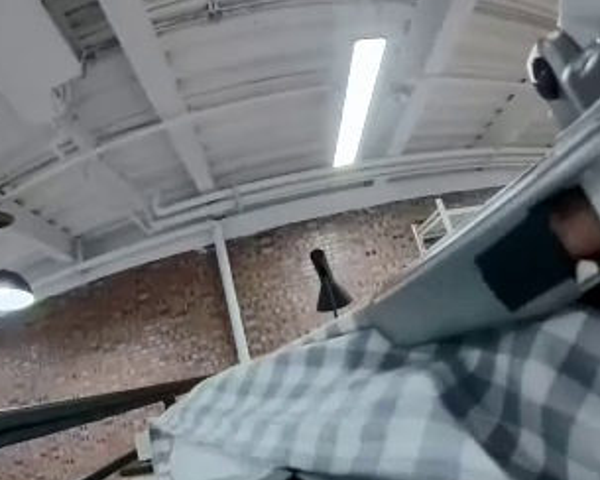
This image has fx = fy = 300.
Looking at the spot at pixel column 394, row 89 and the spot at pixel column 134, row 213, the one further back is the spot at pixel column 134, row 213.
From where the picture was taken, the spot at pixel column 447, row 119 is about 3.16 metres away.
The z-distance from the camera to the spot at pixel column 274, row 298 is 3.00 metres.
The spot at pixel column 457, row 105 has a depth from the camera of 2.96 metres.
A string stretched from the spot at pixel column 394, row 89 to the spot at pixel column 457, row 105 would measure 1.40 metres.
